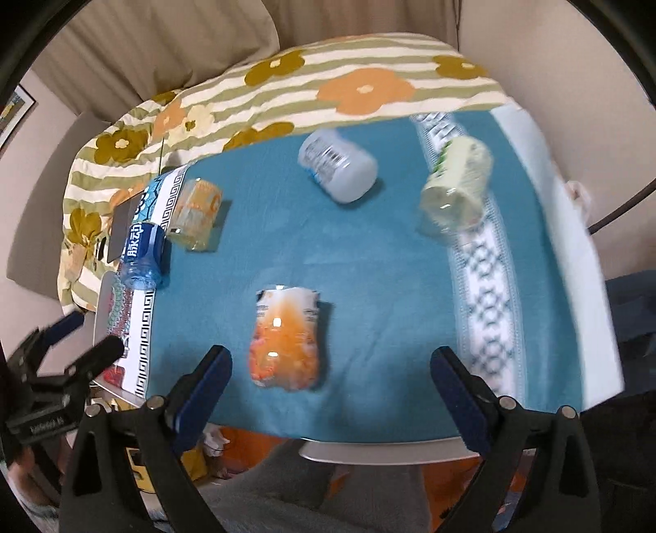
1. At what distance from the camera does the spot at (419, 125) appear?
About 29.9 cm
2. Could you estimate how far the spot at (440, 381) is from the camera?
About 9.8 cm
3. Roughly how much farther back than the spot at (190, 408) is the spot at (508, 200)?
About 17.0 cm
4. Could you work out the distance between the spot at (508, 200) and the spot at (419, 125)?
About 16.7 cm
